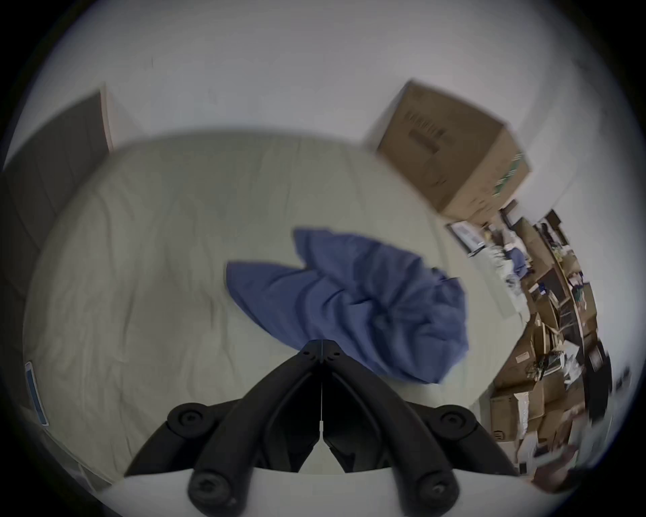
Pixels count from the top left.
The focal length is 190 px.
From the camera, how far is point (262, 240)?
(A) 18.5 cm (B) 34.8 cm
B
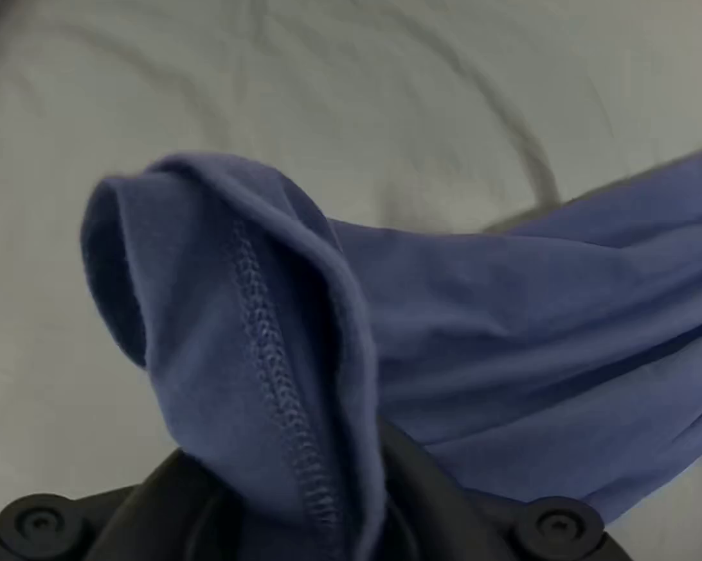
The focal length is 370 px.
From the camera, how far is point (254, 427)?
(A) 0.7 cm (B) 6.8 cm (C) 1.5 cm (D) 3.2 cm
B
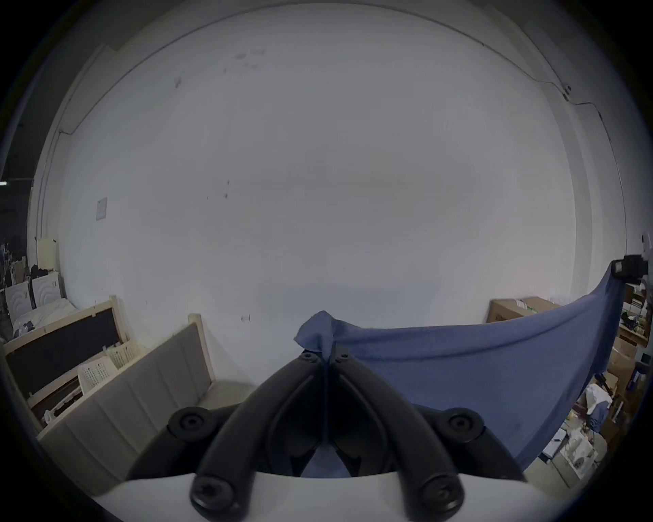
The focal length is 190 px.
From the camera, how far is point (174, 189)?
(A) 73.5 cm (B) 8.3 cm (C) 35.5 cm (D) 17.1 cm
A
